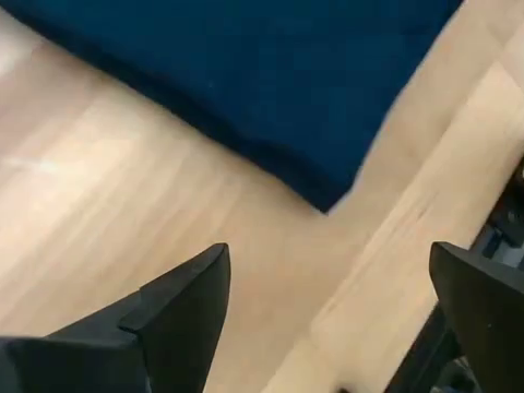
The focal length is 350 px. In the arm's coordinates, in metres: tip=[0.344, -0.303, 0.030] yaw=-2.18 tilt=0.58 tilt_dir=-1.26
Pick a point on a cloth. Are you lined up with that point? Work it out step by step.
Cloth: pixel (283, 72)
Going straight down, the gripper lands at: (286, 256)
Error right in the picture ≈ -0.003 m
Error up in the picture ≈ 0.079 m
Picture right, in the arm's axes = (cos(yaw), sin(yaw)) = (cos(-2.18), sin(-2.18)) = (-0.572, -0.820)
Picture up, in the arm's axes = (-sin(yaw), cos(yaw)) = (0.820, -0.572)
Move = error right × picture right + error up × picture up = -0.003 × (-0.572, -0.820) + 0.079 × (0.820, -0.572) = (0.066, -0.043) m
New position = tip + move = (0.344, -0.303) + (0.066, -0.043) = (0.410, -0.346) m
Distance to move = √(0.066² + (-0.043)²) = 0.079 m
Lined up (within 0.02 m)? 0.079 ≥ 0.02, so no
